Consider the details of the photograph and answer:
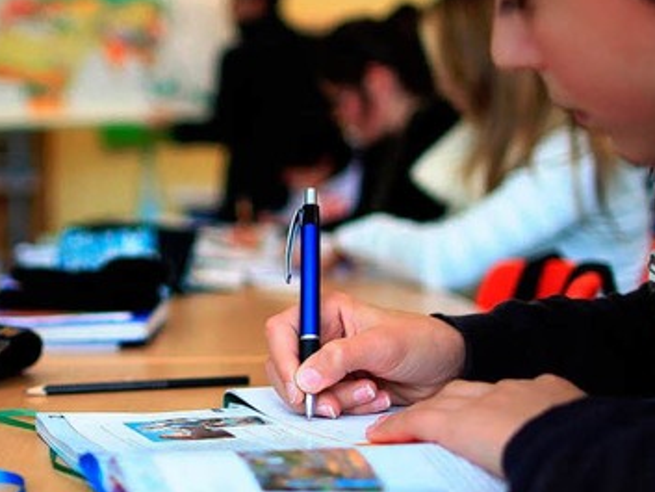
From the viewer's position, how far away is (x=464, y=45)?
215cm

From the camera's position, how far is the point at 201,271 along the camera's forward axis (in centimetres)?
204

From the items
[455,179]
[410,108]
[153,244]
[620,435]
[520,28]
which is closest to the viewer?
[620,435]

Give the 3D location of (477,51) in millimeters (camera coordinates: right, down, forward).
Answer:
(279, -361, 2127)

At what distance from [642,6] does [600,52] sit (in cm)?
3

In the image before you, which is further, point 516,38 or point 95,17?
point 95,17

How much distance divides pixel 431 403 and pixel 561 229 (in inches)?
50.2

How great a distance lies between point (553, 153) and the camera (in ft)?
6.54

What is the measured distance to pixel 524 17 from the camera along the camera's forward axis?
2.11ft

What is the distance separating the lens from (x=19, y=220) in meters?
4.63

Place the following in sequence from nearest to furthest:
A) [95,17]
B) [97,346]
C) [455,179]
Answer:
[97,346] → [455,179] → [95,17]

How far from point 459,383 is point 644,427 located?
0.83 feet

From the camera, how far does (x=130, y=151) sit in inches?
190

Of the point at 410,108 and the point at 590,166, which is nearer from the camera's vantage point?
the point at 590,166

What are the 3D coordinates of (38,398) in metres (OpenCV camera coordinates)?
(-0.26, 0.13, 1.03)

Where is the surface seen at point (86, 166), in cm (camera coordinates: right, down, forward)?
(-101, -33, 482)

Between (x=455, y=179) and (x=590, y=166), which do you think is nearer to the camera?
(x=590, y=166)

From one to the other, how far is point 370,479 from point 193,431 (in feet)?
0.62

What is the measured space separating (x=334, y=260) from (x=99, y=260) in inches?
22.9

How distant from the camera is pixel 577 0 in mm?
590

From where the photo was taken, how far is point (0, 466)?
0.79m

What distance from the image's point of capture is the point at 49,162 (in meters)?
4.80

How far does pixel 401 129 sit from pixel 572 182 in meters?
0.98
